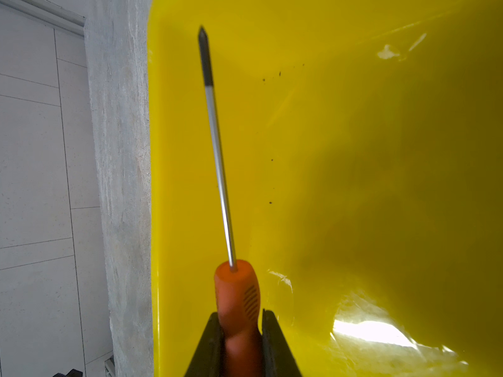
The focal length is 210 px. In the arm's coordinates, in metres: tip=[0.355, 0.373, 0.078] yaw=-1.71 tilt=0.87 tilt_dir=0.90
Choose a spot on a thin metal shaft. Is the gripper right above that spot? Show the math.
Thin metal shaft: at (223, 195)
Going straight down, the gripper lands at: (305, 280)
Offset right in the picture: about 0.010 m, ignoring height (the point only appears left of the landing spot because of the viewpoint)
Offset up in the picture: about 0.053 m
Picture right, in the arm's axes = (cos(yaw), sin(yaw)) = (cos(-1.71), sin(-1.71)) = (-0.139, -0.990)
Picture up, in the arm's axes = (-sin(yaw), cos(yaw)) = (0.990, -0.139)
Move = offset right * picture right + offset up * picture up = 0.010 * (-0.139, -0.990) + 0.053 * (0.990, -0.139) = (0.051, -0.017) m
New position = tip + move = (0.355, 0.373) + (0.051, -0.017) = (0.406, 0.356) m
Distance to move = sqrt(0.051^2 + (-0.017)^2) = 0.054 m
Lined up (within 0.02 m)? 0.054 >= 0.02, so no
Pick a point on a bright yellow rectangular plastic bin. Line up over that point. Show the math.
Bright yellow rectangular plastic bin: at (377, 164)
Going straight down, the gripper lands at: (305, 280)
Offset right in the picture: about 0.038 m
Offset up in the picture: about 0.065 m
Picture right, in the arm's axes = (cos(yaw), sin(yaw)) = (cos(-1.71), sin(-1.71)) = (-0.139, -0.990)
Picture up, in the arm's axes = (-sin(yaw), cos(yaw)) = (0.990, -0.139)
Move = offset right * picture right + offset up * picture up = 0.038 * (-0.139, -0.990) + 0.065 * (0.990, -0.139) = (0.059, -0.047) m
New position = tip + move = (0.355, 0.373) + (0.059, -0.047) = (0.414, 0.326) m
Distance to move = sqrt(0.059^2 + (-0.047)^2) = 0.075 m
Lined up already (within 0.02 m)? 0.075 >= 0.02, so no
